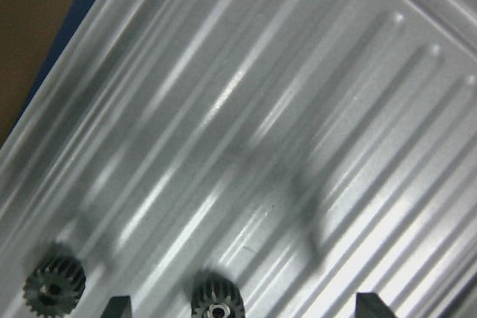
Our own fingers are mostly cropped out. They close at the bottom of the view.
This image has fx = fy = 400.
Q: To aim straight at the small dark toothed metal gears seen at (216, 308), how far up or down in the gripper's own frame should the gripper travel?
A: 2 millimetres down
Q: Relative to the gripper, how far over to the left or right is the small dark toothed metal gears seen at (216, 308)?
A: 10 millimetres left
